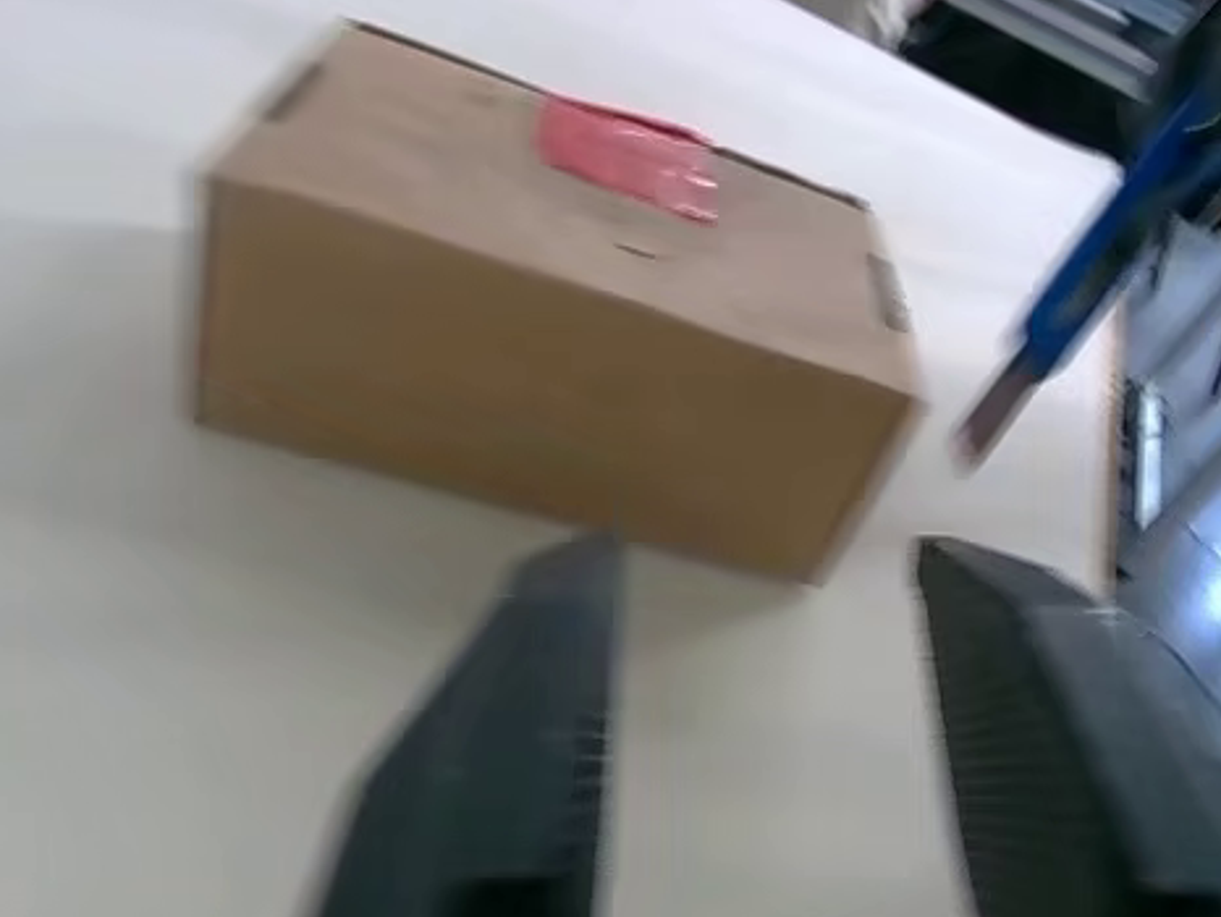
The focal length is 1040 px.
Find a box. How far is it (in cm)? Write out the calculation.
Pixel: (438, 310)
Endpoints: (208, 203), (916, 405)
Span in the image = √((916 - 208)² + (405 - 203)²) = 736 px
Physical span ≈ 13.6 cm
Distance from the camera = focal length × physical span / span in the image = 1040 × 13.6 / 736 = 19.2 cm
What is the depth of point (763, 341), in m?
0.201
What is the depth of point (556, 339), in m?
0.198
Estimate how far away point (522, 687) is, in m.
0.069
